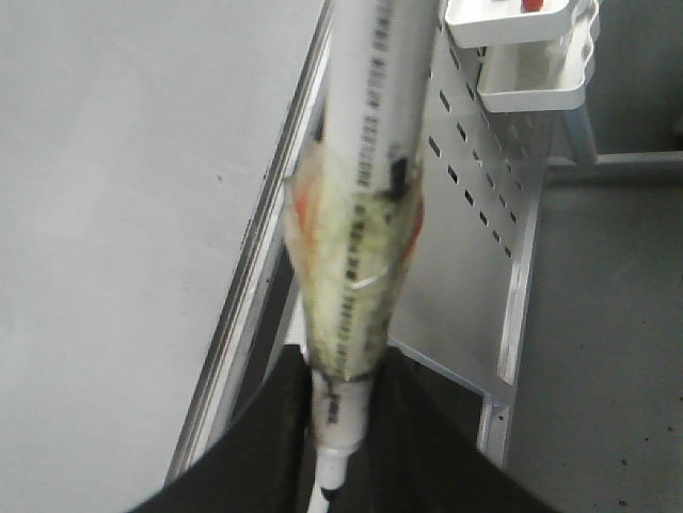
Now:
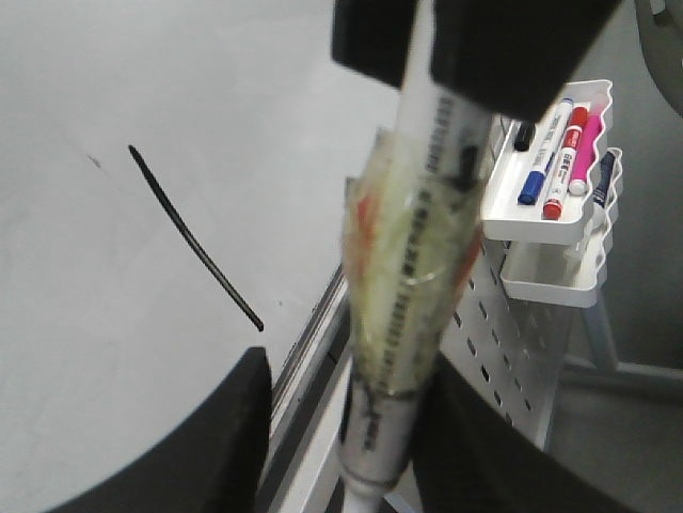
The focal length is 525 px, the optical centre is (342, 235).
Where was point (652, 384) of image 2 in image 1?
[633, 170]
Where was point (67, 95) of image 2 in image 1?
out of view
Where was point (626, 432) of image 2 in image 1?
[608, 220]
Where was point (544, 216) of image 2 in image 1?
[524, 8]
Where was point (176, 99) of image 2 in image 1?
out of view
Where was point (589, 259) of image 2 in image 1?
[575, 52]
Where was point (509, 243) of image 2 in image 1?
[484, 49]
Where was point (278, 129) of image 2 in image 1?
out of view
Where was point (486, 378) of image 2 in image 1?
[470, 203]
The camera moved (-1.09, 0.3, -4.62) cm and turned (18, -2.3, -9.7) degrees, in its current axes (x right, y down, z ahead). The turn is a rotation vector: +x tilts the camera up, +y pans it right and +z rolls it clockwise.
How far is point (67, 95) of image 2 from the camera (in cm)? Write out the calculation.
In image 1: out of view, so can't triangulate
Estimated depth ≈ 17.0 cm
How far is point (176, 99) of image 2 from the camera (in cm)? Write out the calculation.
In image 1: out of view, so can't triangulate
Estimated depth ≈ 20.3 cm
